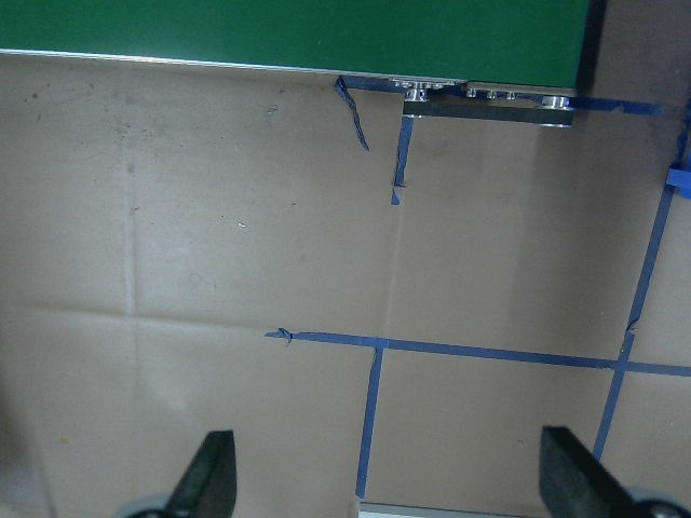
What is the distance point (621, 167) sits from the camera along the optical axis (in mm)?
443

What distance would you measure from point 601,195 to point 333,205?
0.242 meters

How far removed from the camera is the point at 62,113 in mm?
446

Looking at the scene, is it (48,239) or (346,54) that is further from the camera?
(48,239)

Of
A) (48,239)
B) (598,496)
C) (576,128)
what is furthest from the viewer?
(48,239)

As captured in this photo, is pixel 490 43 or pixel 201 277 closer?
pixel 490 43

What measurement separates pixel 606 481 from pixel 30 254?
524mm

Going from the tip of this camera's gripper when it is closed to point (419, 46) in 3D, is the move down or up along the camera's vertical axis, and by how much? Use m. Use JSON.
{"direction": "up", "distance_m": 0.208}

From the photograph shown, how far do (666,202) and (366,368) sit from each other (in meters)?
0.318

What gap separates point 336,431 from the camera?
1.731ft

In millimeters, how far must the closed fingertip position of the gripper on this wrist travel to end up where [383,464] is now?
411

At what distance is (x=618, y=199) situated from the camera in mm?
450

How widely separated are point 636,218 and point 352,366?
0.300 metres

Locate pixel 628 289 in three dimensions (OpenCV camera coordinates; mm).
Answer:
(266, 29, 474)

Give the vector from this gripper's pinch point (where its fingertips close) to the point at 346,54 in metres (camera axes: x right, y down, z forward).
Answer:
(-0.013, -0.204, 0.198)

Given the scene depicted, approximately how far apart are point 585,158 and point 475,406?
0.860ft

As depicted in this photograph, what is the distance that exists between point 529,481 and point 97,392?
467 millimetres

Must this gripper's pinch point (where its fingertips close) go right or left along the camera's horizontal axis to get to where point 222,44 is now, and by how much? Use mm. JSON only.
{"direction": "left", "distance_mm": 101}

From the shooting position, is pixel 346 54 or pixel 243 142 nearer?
pixel 346 54

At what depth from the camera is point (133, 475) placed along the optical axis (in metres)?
0.553

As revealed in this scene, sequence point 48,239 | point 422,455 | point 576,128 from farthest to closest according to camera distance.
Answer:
1. point 422,455
2. point 48,239
3. point 576,128

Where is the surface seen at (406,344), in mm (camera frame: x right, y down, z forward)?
(58, 85, 497)

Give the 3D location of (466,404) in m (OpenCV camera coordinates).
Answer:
(0.122, 0.148, 0.513)

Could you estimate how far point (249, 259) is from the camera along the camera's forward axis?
1.571 ft

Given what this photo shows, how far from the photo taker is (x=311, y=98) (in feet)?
1.431

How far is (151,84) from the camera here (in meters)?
0.437

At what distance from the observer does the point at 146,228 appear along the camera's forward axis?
0.474 meters
